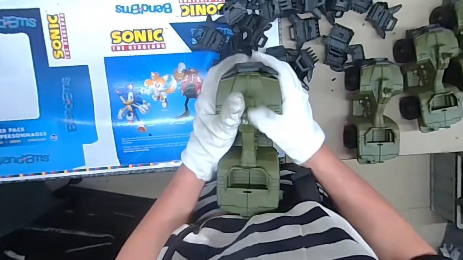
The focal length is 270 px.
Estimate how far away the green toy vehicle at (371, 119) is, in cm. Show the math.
Edges: (375, 58), (371, 163)
Physical size ≈ 20.1 cm
Size in pixels = sqrt((375 - 371)^2 + (163 - 58)^2) = 105 px
Distance from the camera = focal length * physical size / size in pixels = 270 * 20.1 / 105 = 51.7 cm
